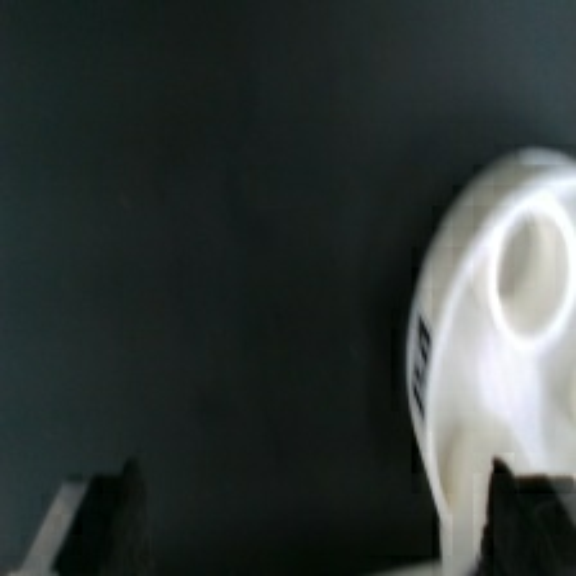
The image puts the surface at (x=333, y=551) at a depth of eight inches.
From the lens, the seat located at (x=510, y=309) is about seven inches away.
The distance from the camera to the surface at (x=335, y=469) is eight inches.
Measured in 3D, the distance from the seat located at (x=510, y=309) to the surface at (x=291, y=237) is four inches.
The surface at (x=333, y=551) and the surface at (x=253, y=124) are five inches apart.
